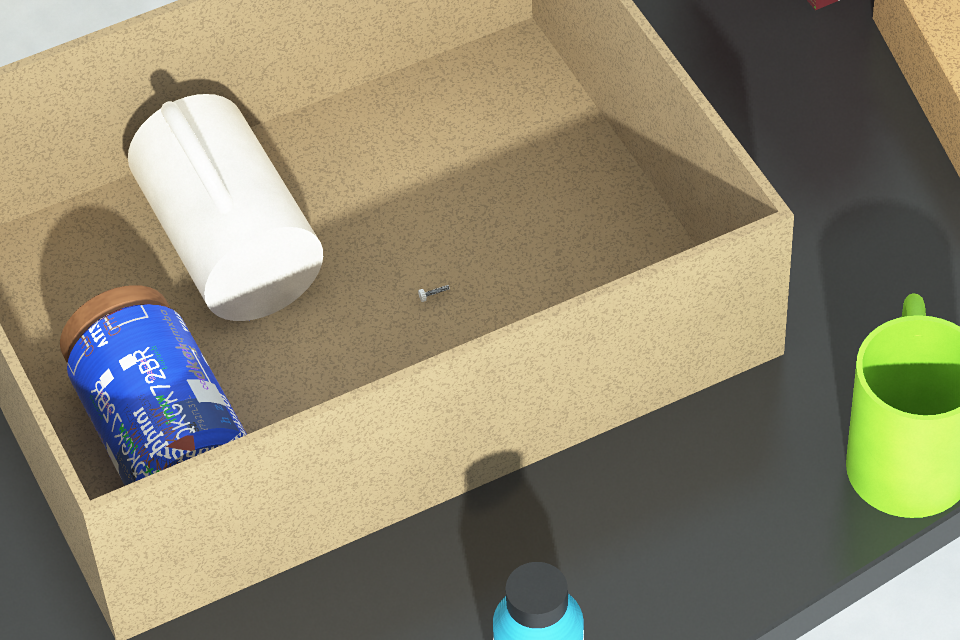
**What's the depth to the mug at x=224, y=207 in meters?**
I'd estimate 1.58 m.

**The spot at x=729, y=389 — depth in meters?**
Its depth is about 1.59 m.

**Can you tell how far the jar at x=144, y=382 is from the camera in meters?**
I'd estimate 1.51 m.

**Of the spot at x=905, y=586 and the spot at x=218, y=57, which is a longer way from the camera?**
The spot at x=905, y=586 is deeper.

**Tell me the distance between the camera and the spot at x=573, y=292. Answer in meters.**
Estimated at 1.63 m.

